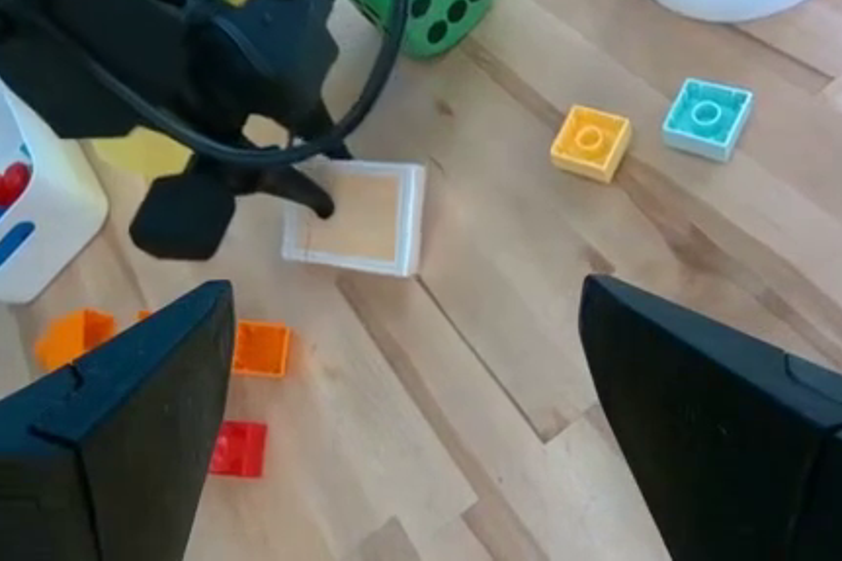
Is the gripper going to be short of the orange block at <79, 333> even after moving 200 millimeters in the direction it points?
yes

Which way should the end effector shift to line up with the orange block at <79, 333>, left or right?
left

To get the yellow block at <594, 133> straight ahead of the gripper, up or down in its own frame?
down

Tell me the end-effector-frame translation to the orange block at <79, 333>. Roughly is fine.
21 centimeters left, 19 centimeters down, 30 centimeters forward

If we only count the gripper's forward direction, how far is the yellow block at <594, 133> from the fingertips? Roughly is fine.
24 centimeters

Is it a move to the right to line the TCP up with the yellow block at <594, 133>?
yes

